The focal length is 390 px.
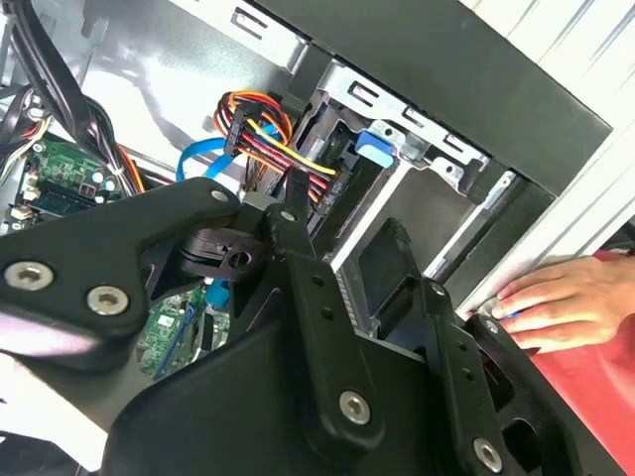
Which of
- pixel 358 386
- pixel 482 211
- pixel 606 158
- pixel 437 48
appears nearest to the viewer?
pixel 358 386

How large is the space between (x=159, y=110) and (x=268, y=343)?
27.5cm

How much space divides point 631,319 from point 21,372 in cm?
72.5

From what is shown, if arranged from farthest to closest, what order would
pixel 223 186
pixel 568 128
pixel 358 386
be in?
pixel 568 128 > pixel 223 186 > pixel 358 386

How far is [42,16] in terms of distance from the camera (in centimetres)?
21.1

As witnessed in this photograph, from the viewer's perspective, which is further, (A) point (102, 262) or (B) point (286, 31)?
(B) point (286, 31)

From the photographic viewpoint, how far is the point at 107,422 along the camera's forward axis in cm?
6.1

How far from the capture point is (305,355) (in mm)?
72

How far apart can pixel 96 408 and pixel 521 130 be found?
17.0cm

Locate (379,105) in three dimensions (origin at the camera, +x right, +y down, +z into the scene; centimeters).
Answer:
(2.5, -5.0, 15.2)

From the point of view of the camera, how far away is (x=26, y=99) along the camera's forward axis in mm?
237

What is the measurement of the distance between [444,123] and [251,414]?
13.3cm

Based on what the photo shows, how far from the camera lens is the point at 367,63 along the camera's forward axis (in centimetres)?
13.9

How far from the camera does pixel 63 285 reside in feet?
0.212

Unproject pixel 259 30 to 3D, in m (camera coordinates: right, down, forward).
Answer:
(-0.019, -0.070, 0.133)

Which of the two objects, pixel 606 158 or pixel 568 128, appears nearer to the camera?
pixel 568 128

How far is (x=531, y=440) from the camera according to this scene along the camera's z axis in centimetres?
9.2

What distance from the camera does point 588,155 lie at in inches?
6.71

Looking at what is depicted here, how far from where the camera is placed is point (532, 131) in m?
0.161

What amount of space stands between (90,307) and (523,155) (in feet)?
0.552

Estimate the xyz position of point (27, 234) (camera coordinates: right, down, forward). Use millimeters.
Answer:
(-52, 0, 70)

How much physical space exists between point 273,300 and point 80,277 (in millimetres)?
43

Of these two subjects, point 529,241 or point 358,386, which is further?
point 529,241
